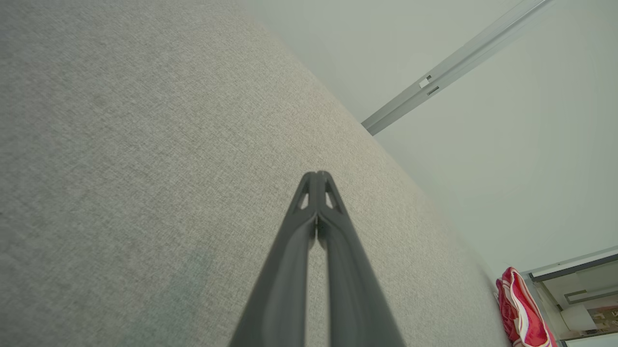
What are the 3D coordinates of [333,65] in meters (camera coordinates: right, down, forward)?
(0.069, -0.289, 0.695)

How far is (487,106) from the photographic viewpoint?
674 mm

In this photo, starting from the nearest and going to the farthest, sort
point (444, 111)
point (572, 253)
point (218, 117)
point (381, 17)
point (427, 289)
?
point (218, 117) < point (427, 289) < point (381, 17) < point (444, 111) < point (572, 253)

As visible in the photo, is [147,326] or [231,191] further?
[231,191]

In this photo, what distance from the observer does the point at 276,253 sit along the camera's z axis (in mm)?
64

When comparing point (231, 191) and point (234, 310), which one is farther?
point (231, 191)

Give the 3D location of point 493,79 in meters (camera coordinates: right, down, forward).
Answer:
(0.501, -0.228, 0.632)

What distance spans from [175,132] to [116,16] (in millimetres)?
118

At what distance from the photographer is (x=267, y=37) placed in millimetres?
358

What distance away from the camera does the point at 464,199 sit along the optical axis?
2.874ft

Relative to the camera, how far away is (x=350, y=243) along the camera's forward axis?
68 mm

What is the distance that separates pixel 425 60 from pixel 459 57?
0.279 ft

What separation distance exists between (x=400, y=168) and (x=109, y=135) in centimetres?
44.8

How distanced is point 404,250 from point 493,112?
625mm

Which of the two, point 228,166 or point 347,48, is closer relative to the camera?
point 228,166

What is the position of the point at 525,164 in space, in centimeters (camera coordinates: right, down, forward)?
(70.4, 0.7, 75.0)

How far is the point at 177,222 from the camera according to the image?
142 millimetres

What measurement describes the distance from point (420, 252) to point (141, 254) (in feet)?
1.050

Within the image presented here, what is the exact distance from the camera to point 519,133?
0.697m

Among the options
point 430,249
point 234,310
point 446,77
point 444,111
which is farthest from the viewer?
point 444,111

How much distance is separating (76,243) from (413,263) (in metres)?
0.319

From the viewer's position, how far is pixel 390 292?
0.235 meters

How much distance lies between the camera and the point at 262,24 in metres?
0.375
